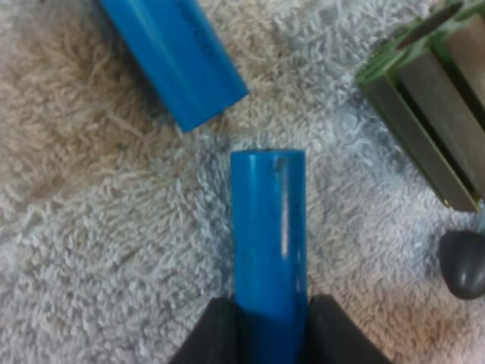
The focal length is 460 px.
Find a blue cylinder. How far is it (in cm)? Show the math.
Location: (267, 177)
Edges: (236, 257), (305, 256)
Apparent span = √((305 - 236)² + (257 - 256)²) = 69 px
Physical span ≈ 1.4 cm
Depth = focal length · physical span / apparent span = 460 · 1.4 / 69 = 9.3 cm
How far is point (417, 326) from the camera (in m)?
0.135
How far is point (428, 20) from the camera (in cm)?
10.6
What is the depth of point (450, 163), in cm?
10.4
